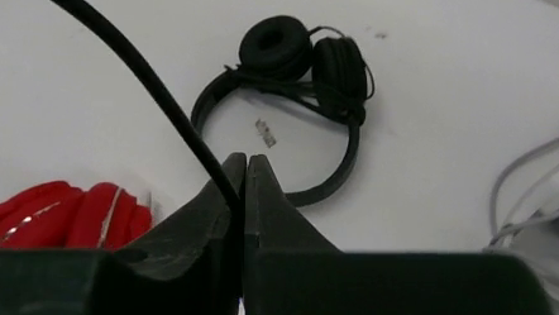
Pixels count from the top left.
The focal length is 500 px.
[INFO] required lateral move for the headphones located at x=276, y=49: right
[INFO] TCP advance needed to reach the headphones located at x=276, y=49: 24 cm
